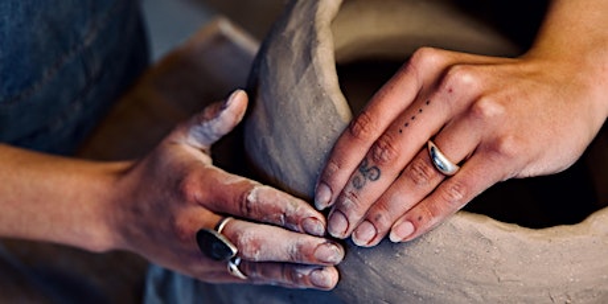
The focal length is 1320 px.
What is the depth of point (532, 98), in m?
0.644
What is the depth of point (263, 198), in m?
0.699
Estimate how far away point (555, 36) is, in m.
0.687
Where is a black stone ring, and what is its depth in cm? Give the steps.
Position in the image: (216, 242)
Opposite edges: (205, 229), (229, 259)
Span in the image = sqrt((229 - 205)^2 + (259 - 229)^2) = 38 px
Physical span ≈ 2.1 cm
Distance from the camera = focal length * physical span / span in the image = 1320 * 2.1 / 38 = 72.9 cm
